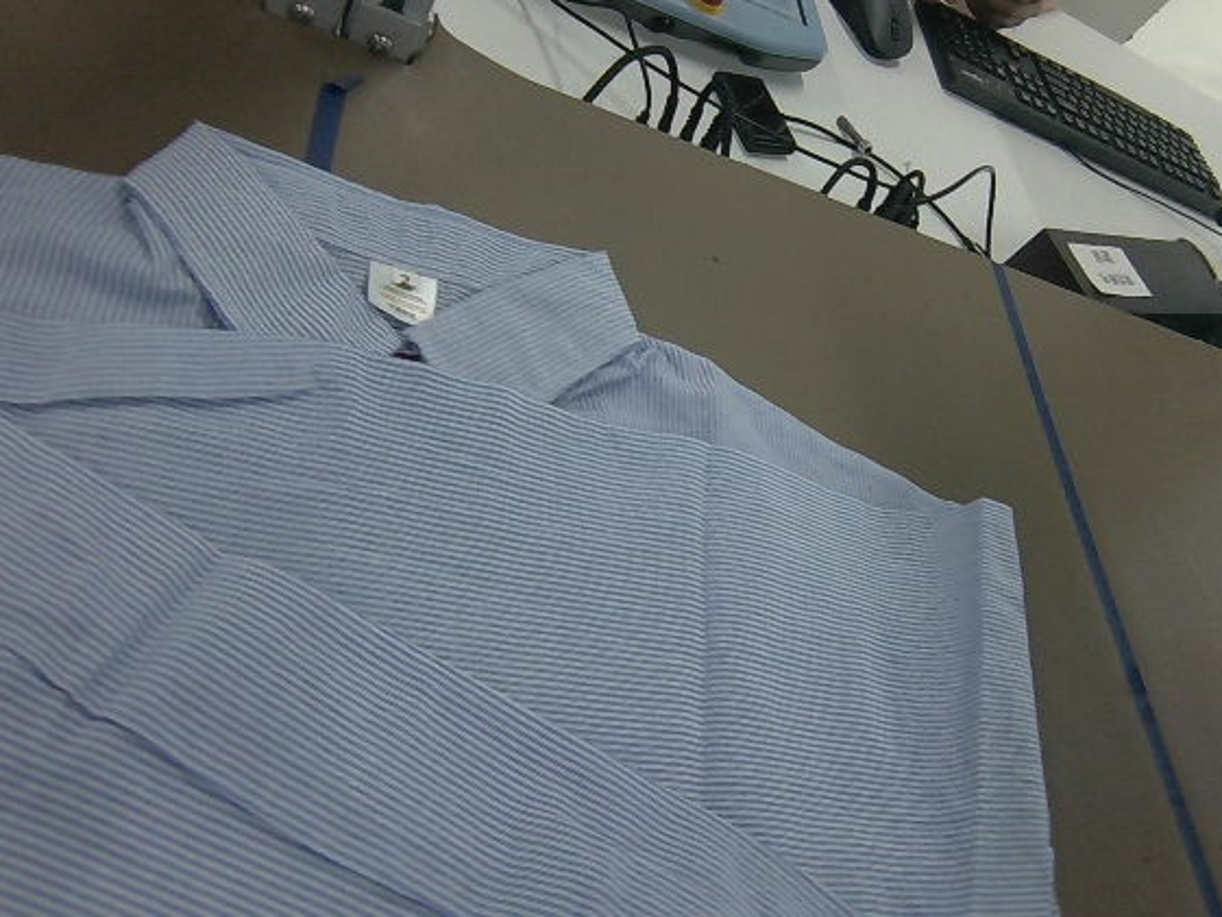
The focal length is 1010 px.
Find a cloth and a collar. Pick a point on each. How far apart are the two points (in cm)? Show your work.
Cloth: at (791, 654), depth: about 38.4 cm
Collar: at (253, 218), depth: about 35.9 cm
Offset in the image plane: about 25.1 cm
Depth offset = 38.4 - 35.9 = 2.5 cm
Distance = sqrt(offset in the image plane^2 + depth offset^2) = sqrt(25.1^2 + 2.5^2) = 25.2 cm
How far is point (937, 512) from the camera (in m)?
0.47
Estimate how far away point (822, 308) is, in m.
0.52
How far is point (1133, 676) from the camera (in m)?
0.49
